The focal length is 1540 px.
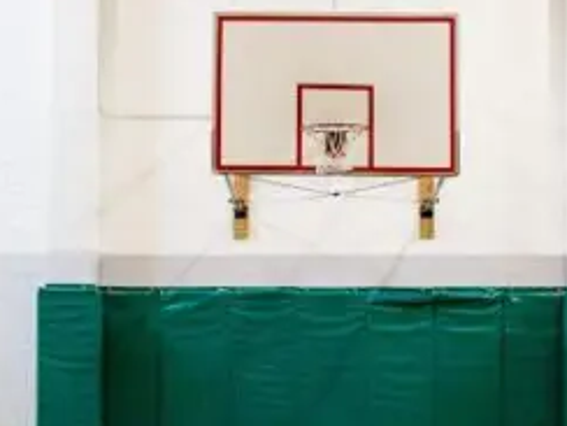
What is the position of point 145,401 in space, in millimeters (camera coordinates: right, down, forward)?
(-1267, 1729, 14163)

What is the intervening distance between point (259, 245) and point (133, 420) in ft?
6.48

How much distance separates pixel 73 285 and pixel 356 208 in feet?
8.86

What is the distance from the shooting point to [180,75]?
14.5 m

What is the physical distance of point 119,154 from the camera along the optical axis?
14406mm

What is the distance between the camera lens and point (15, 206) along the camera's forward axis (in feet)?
46.8

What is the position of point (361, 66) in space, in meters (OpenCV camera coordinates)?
(0.66, -1.24, 13.10)

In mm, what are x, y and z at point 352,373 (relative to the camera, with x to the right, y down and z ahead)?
(633, 1479, 14152)

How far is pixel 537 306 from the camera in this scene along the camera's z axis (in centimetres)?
1411

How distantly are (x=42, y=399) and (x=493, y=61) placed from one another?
520 centimetres

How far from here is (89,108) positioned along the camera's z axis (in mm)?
14242

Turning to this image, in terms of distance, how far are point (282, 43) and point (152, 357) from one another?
317 cm

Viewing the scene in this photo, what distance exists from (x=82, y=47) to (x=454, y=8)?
3487 mm

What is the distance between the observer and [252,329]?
14168mm

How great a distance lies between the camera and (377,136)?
13064 millimetres

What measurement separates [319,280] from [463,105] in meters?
2.12

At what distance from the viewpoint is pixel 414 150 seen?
42.8 feet

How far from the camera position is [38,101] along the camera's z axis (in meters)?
14.3
